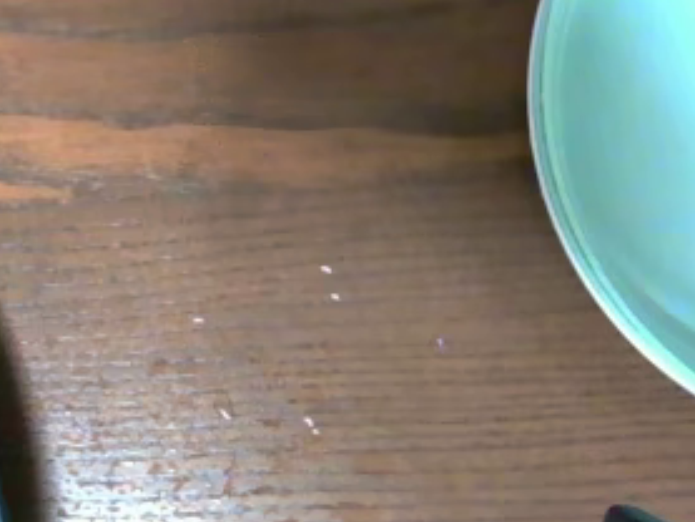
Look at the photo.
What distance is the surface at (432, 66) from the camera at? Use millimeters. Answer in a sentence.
Measured from the camera, the surface at (432, 66) is 247 mm away.
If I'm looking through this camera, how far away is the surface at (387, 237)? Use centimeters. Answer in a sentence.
From the viewpoint of this photo, the surface at (387, 237) is 24.3 cm away.
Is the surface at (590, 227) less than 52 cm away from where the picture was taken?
yes
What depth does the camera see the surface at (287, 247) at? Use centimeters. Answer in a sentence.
Looking through the camera, the surface at (287, 247) is about 23.8 cm away.
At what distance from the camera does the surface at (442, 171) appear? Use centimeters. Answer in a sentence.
The distance between the lens and the surface at (442, 171) is 24.7 cm.
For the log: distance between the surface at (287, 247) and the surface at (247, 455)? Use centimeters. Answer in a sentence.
The distance from the surface at (287, 247) to the surface at (247, 455) is 6.1 cm.
